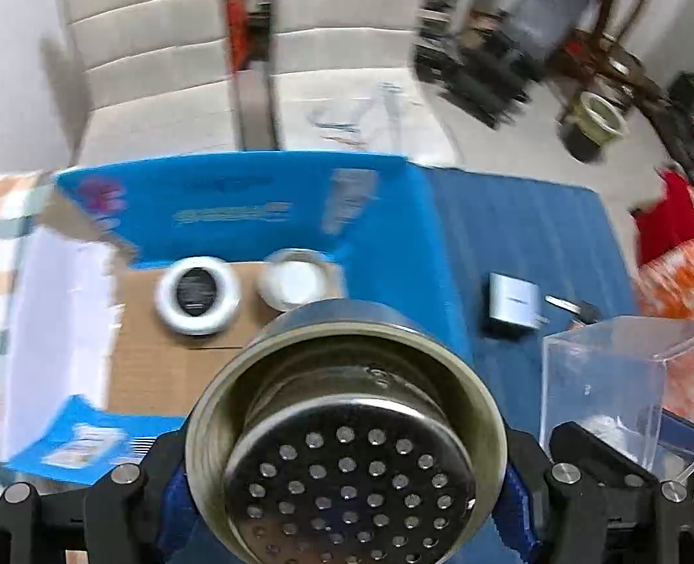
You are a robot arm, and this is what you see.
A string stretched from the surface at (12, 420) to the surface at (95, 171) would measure 22cm.
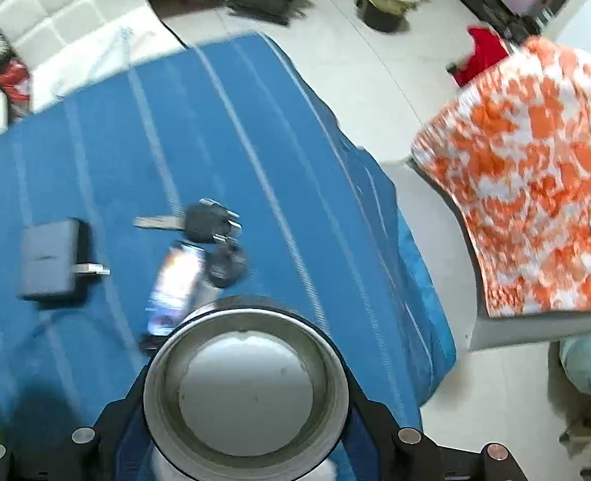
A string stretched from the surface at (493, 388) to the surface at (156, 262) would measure 119cm.
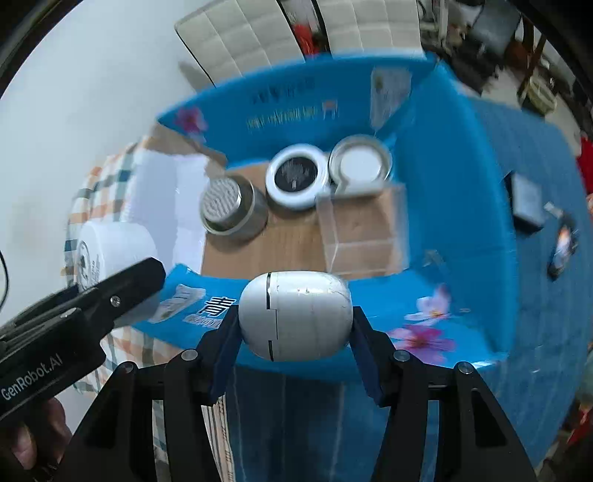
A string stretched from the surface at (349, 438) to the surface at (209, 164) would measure 39cm.
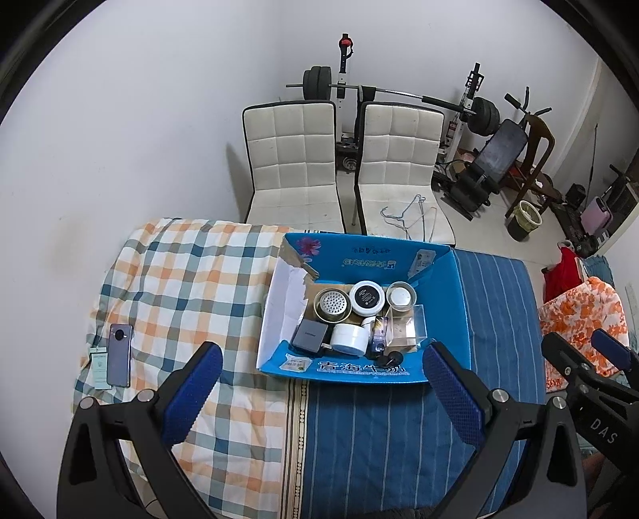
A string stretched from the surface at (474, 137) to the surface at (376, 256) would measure 221cm.
